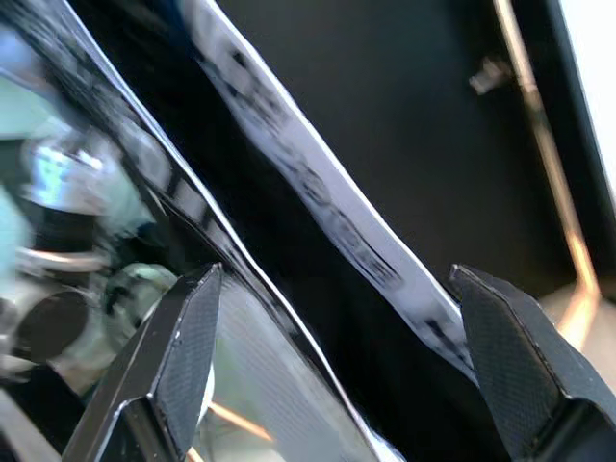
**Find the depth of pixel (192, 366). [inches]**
around 3.2 inches

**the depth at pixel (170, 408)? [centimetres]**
around 7.0 centimetres

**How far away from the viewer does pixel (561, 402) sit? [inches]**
around 2.6 inches

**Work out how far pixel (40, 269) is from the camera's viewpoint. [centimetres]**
around 35.6 centimetres

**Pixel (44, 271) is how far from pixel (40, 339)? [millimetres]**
around 61 millimetres

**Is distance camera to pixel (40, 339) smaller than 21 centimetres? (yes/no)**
no

